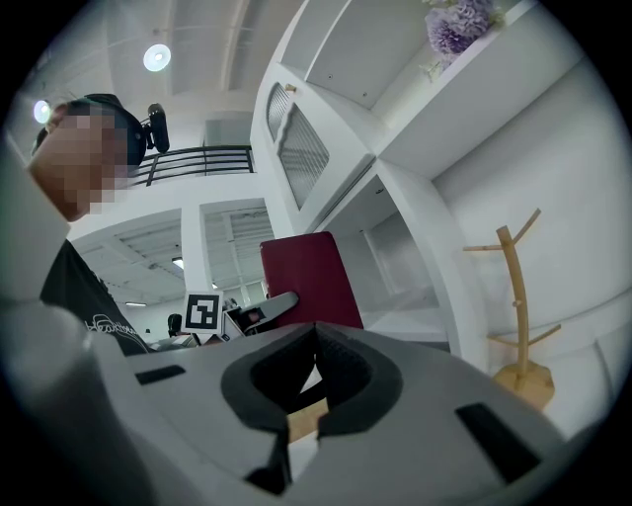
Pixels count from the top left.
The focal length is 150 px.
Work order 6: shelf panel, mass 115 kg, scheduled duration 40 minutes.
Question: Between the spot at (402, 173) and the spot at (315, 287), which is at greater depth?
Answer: the spot at (315, 287)

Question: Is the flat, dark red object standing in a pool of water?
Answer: No, it is not.

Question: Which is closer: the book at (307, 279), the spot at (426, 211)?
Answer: the spot at (426, 211)

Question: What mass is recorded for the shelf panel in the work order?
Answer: The recorded mass is 115 kg.

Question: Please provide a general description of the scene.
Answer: The photo shows a bright indoor space with a white shelving unit, viewed from low down behind a grey and black gripper. A flat, dark red object stands upright near the centre, purple flowers rest on an upper shelf, and a wooden stand with branching pegs is on the right. A person in dark clothing, whose face is blurred, appears on the left, and a railing is visible in the background.

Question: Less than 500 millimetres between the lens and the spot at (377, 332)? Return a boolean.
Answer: true

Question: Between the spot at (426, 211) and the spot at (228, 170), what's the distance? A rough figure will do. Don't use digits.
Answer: two thousand five hundred sixty-three millimetres

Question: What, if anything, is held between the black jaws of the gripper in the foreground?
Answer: Nothing appears to be held.

